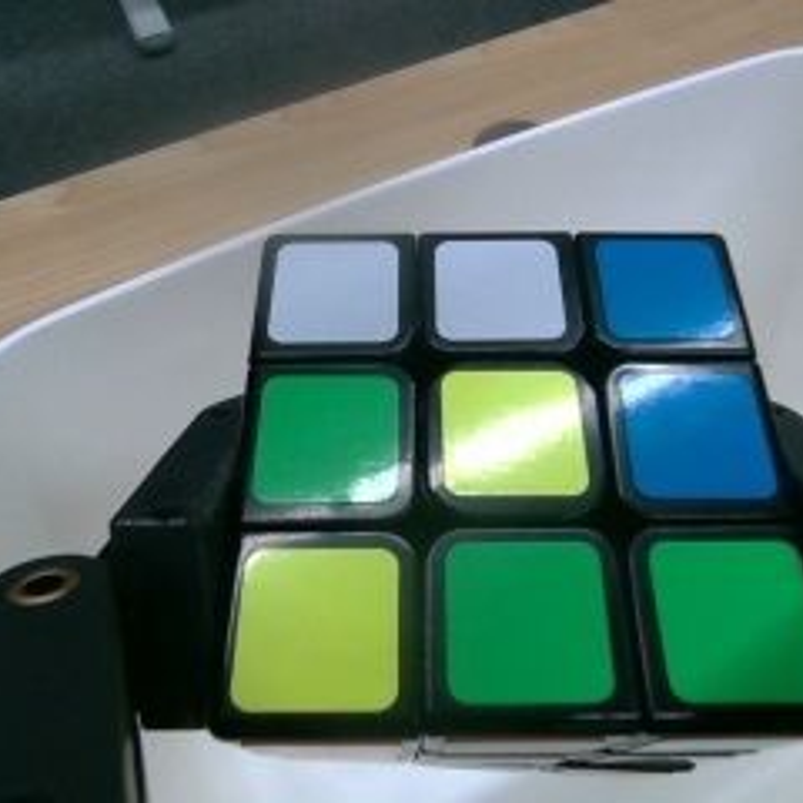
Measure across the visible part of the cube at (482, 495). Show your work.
Physical size ~ 5.9 cm
Endpoints: (242, 495), (791, 495)
Size in the image = 791 - 242 = 549 px
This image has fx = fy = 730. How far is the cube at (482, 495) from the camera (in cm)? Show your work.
Depth = focal length * physical size / size in the image = 730 * 5.9 / 549 = 7.8 cm
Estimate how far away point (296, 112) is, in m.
0.386
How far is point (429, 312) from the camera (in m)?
0.089
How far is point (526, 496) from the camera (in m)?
0.078
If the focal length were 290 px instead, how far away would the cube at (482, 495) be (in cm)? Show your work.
Depth = focal length * physical size / size in the image = 290 * 5.9 / 549 = 3.1 cm
